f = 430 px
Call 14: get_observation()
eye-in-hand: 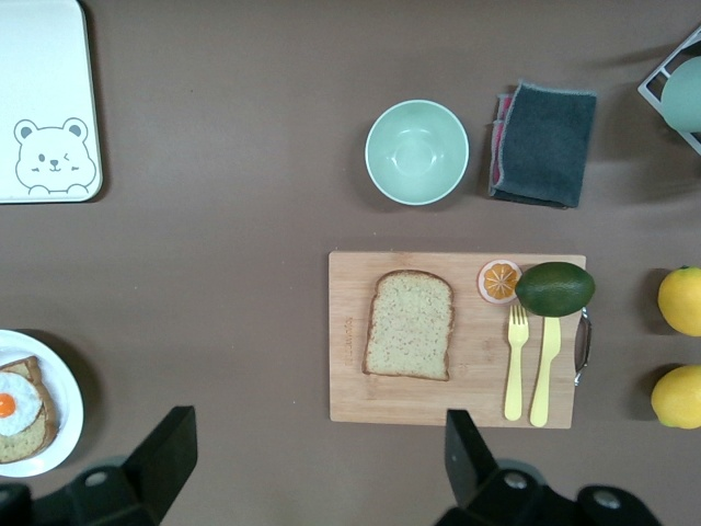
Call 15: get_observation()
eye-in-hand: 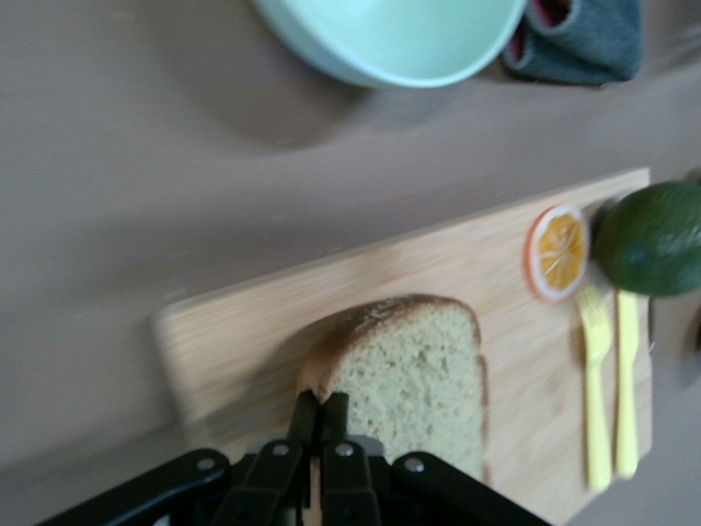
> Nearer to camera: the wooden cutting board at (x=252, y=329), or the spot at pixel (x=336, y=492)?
The closer one is the spot at pixel (x=336, y=492).
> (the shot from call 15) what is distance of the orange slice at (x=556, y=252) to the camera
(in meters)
Around 0.255 metres.
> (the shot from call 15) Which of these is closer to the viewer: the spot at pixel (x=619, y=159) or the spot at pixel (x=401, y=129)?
The spot at pixel (x=401, y=129) is closest.
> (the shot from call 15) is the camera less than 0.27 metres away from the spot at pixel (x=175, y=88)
yes
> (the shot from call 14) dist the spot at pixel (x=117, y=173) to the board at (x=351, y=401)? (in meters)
About 0.450 metres, straight-line.
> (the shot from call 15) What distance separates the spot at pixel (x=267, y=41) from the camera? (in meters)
Maybe 0.178 metres.
